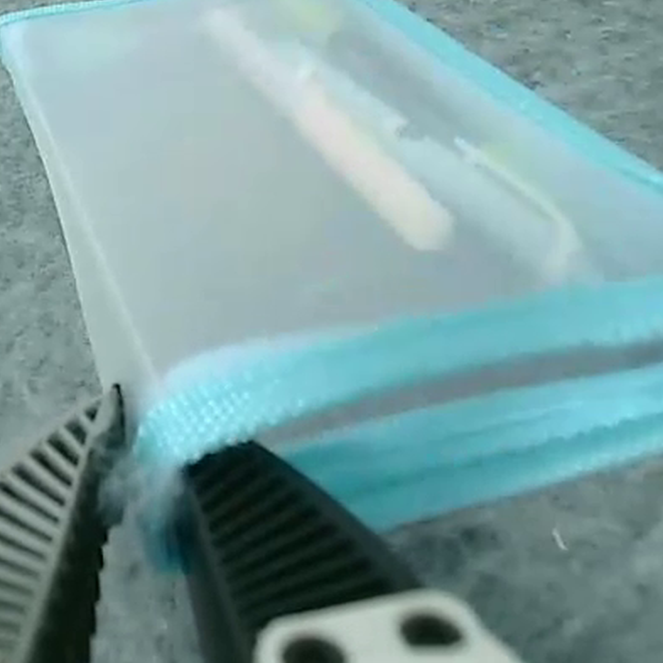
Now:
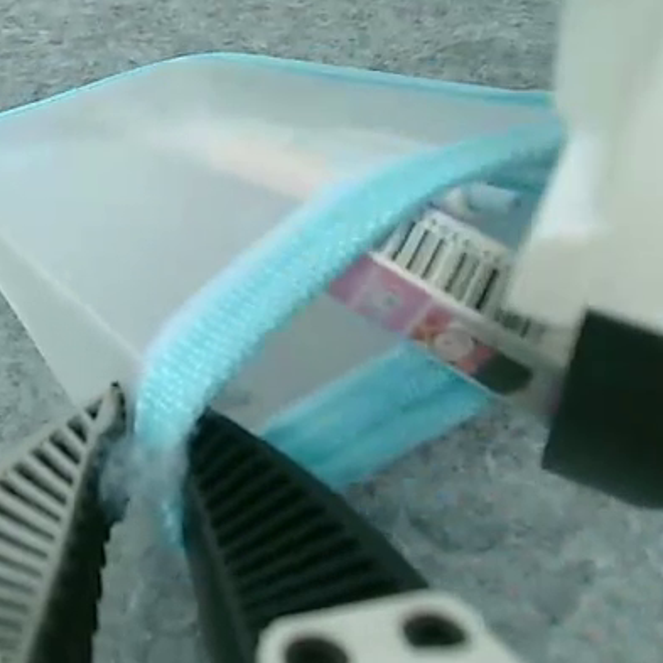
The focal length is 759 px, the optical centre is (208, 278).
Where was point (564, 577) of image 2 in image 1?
[645, 487]
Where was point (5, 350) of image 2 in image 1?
[34, 301]
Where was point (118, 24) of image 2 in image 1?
out of view
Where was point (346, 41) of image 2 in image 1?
out of view
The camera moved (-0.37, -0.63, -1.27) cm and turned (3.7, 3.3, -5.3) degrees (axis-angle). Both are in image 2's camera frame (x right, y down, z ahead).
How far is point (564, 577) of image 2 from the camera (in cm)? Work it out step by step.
Same point in image 1: (645, 487)
Lens distortion: small
Without the rotation = (645, 487) rotated by (-3.7, -3.3, 5.3) degrees = (574, 571)
Disparity in x = 574 - 564 = 10 px
Pixels from centre = 574 - 208 = 366 px
Depth = (focal length × move right - pixels from centre × move ahead) / disparity = (759 × (-0.37) - 366 × (-1.27)) / 10 = (-280.83 - (-464.82)) / 10 = 183.99 / 10 = 18.4 cm
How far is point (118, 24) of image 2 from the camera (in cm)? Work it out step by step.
Same point in image 1: out of view, so can't triangulate
Depth ≈ 34.8 cm
